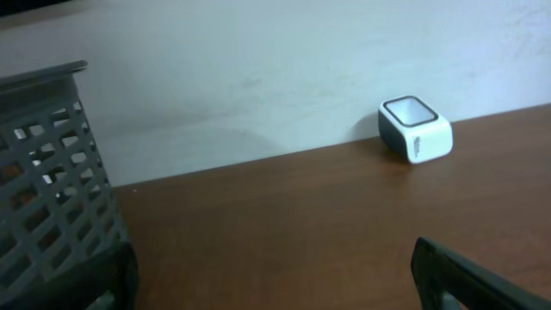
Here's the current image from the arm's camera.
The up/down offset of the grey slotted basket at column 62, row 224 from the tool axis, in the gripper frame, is 11 cm down.
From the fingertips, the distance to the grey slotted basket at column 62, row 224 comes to 29 cm.
